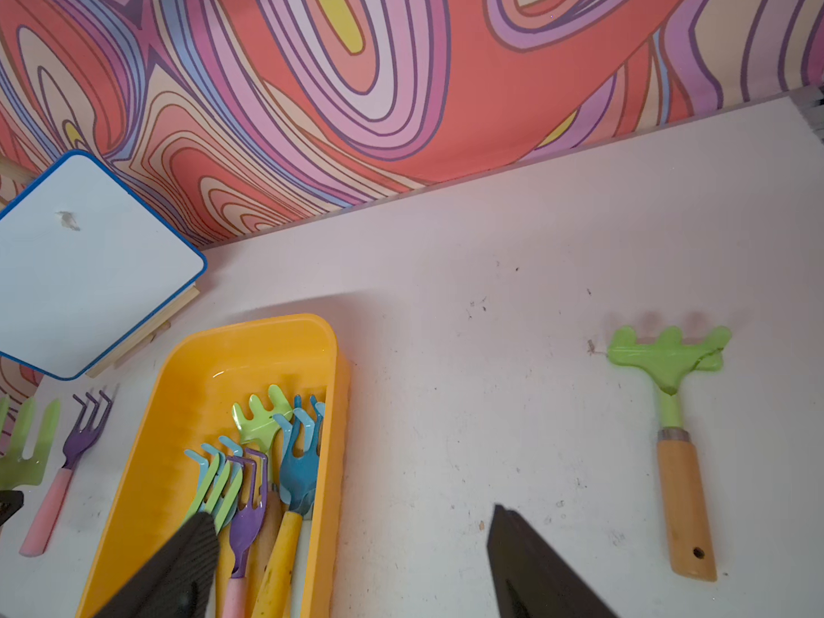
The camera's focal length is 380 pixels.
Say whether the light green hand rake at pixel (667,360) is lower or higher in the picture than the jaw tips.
Higher.

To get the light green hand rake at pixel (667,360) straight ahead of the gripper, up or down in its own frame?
Down.

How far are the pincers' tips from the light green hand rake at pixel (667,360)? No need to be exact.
~33 cm.

